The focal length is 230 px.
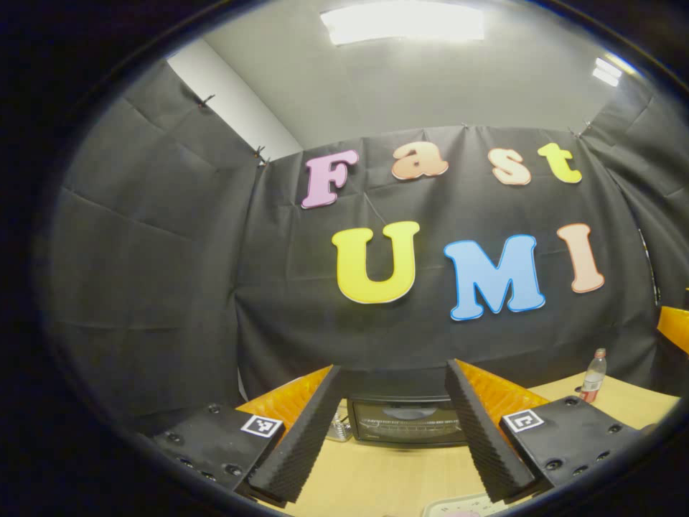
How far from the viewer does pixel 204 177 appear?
36.43 inches

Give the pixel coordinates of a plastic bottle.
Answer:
(594,375)

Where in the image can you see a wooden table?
(372, 481)

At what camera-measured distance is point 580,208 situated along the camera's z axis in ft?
1.939

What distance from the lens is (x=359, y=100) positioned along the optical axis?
73.29 inches

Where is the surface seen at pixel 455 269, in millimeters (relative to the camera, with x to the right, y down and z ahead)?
(395, 45, 752)

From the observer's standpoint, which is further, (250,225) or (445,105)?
(445,105)

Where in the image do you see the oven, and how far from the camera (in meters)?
[407,422], 0.391 meters

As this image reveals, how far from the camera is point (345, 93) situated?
1.792m

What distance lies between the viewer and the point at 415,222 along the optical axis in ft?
2.832

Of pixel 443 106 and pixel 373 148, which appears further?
pixel 443 106

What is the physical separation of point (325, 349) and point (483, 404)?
2.724 ft

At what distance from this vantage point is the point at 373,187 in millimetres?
998

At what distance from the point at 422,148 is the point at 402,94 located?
143.2cm

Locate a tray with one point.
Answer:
(462,507)

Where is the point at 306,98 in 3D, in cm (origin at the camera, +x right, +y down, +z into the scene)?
(-52.7, -194.2, 189.2)

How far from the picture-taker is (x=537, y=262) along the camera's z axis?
63.2cm

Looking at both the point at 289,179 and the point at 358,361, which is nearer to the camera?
the point at 358,361

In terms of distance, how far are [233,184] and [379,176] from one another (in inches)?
31.10

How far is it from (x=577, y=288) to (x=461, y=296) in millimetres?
502

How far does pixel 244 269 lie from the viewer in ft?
3.351
